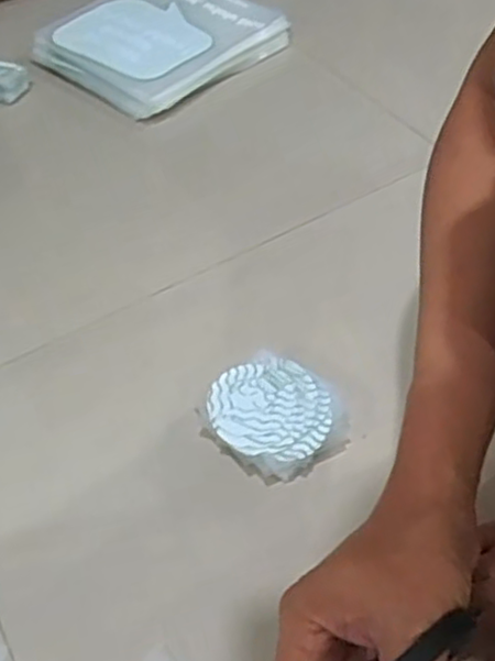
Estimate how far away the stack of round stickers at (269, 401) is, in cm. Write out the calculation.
Endpoints: (205, 407), (332, 407)
True span ≈ 10.3 cm
Span in the image = 332 − 205 = 127 px
Focal length ≈ 730 px
Depth = focal length × true span / span in the image = 730 × 10.3 / 127 = 59.2 cm
